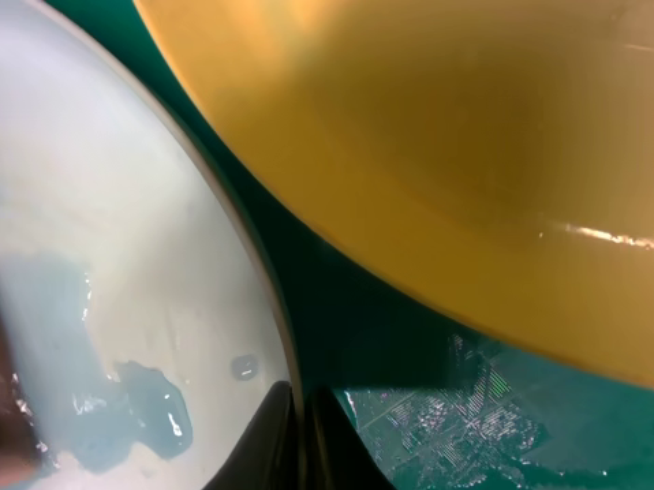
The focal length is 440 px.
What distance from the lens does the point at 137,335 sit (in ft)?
0.364

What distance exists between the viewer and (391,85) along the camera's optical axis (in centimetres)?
8.0

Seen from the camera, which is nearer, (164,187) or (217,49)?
(217,49)

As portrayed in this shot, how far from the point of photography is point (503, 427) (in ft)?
0.317

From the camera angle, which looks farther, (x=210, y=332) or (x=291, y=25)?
(x=210, y=332)

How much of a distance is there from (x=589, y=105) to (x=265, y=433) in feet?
0.240

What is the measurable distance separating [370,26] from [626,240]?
56 mm

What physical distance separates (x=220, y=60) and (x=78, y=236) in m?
0.062

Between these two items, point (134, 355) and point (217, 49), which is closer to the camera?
point (217, 49)

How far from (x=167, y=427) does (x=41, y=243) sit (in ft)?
0.194

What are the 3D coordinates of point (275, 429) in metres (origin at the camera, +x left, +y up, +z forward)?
(0.008, -0.029, 0.070)

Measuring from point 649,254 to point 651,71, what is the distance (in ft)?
0.093

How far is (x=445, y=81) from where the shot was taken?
7.7cm

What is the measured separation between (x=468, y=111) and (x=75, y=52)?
0.277 ft

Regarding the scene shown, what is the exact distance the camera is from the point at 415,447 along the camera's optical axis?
4.03 inches

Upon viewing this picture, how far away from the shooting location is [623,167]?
0.074 m

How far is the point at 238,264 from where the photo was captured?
0.098 meters

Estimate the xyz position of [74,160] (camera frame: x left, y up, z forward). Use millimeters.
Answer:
(60, 20, 102)

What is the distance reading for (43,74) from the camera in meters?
0.098

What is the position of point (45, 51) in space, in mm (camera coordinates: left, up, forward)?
(64, 44, 96)

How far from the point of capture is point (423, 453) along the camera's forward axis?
10.2cm
